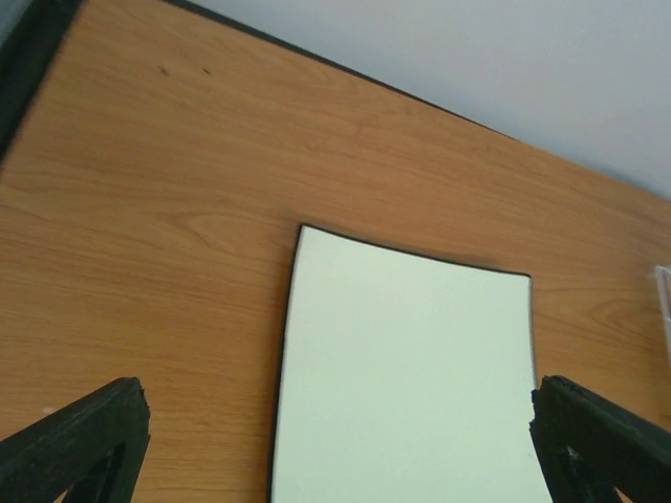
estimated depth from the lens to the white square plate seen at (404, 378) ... 303 millimetres.
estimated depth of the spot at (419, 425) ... 294 millimetres.
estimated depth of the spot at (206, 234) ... 287 millimetres.
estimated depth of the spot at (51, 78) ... 285 millimetres.
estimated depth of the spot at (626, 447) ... 64 millimetres.
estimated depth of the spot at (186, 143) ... 308 millimetres.
